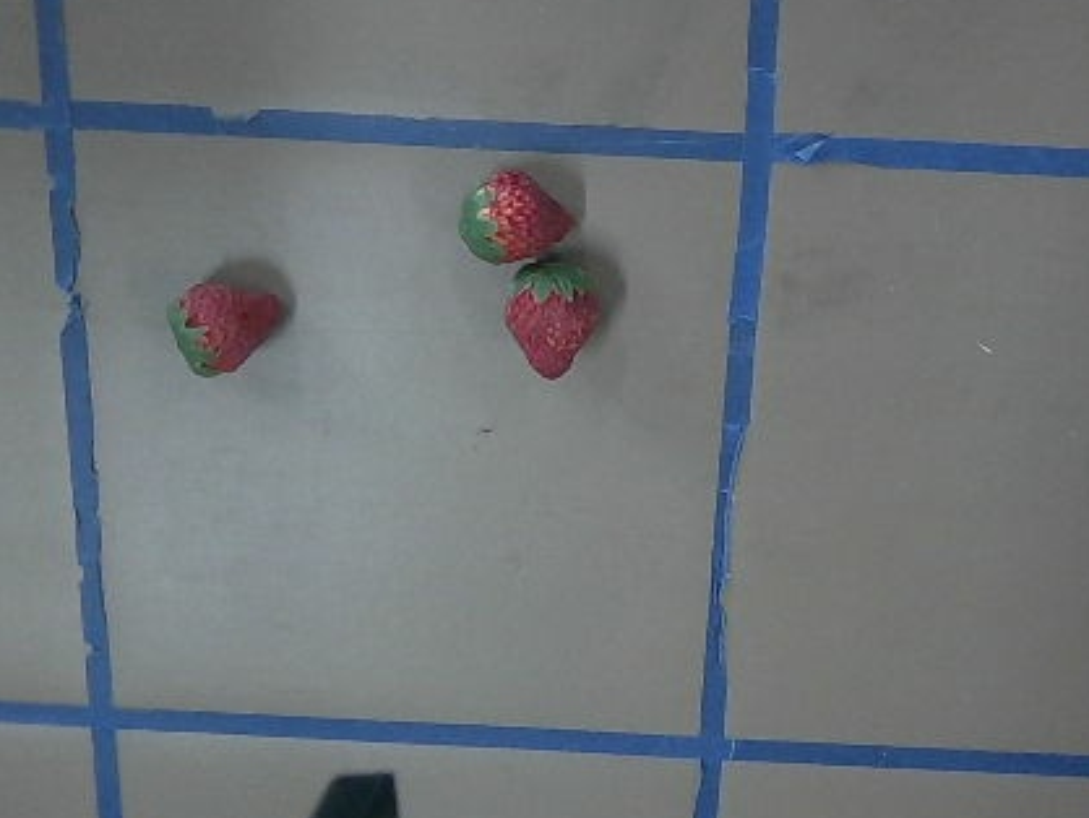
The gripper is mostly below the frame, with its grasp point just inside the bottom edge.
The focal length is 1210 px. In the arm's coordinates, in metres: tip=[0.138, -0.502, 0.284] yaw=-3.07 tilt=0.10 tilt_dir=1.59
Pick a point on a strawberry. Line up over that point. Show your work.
Strawberry: pixel (551, 303)
Going straight down, the gripper lands at: (712, 362)
Offset right in the image ≈ -0.054 m
Offset up in the image ≈ 0.027 m
Image right, in the arm's axes = (cos(yaw), sin(yaw)) = (cos(-3.07), sin(-3.07)) = (-0.997, -0.072)
Image up, in the arm's axes = (-sin(yaw), cos(yaw)) = (0.072, -0.997)
Move = offset right * image right + offset up * image up = -0.054 * (-0.997, -0.072) + 0.027 * (0.072, -0.997) = (0.056, -0.023) m
Goal = tip + move = (0.138, -0.502) + (0.056, -0.023) = (0.194, -0.525) m
Distance to move = sqrt(0.056^2 + (-0.023)^2) = 0.061 m
Lined up already (within 0.02 m)? 0.061 >= 0.02, so no
